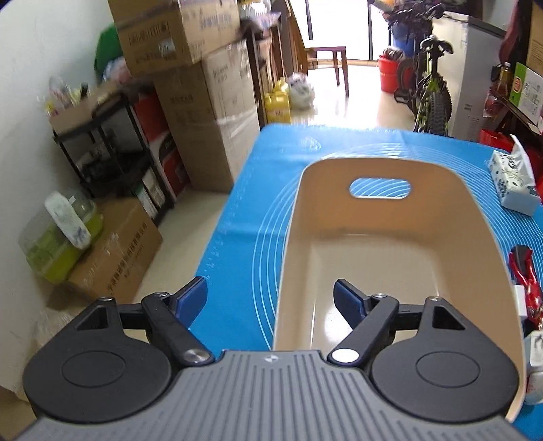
If you stretched a string from the spot at pixel (348, 110) straight to the spot at pixel (194, 220), how long would it be, in centimetres? Round it. Leave out the unit.

132

Say the depth of the spot at pixel (194, 220). Answer in centimetres. Round it. Leave out the unit.

107

Relative to the spot at pixel (169, 190), how far back does the spot at pixel (352, 97) sit, in centimetres? Round it. Leave out the unit.

71

Calculate the distance from the spot at pixel (223, 201) to the spot at pixel (180, 179). Answer in centimetres. Round it. Leave out the unit.

25

Which of the two, the spot at pixel (223, 201) or the spot at pixel (348, 110), is further from the camera?

spot at pixel (348, 110)

If I'm looking through this camera, how far away is the spot at pixel (169, 234), in centimetres? Round it. Leave out the unit.

103

